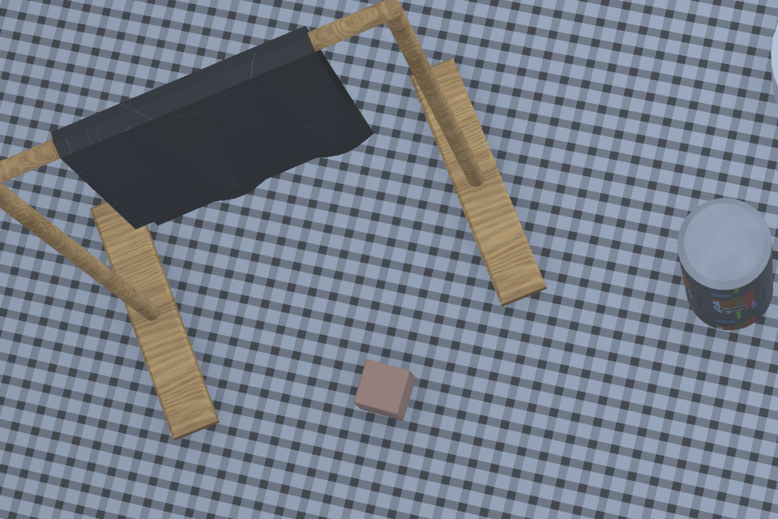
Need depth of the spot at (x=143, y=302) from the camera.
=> 1.55 metres.
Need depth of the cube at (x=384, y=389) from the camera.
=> 1.55 metres.
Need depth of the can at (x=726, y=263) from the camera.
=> 1.42 metres.
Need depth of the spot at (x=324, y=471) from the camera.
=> 1.57 metres.
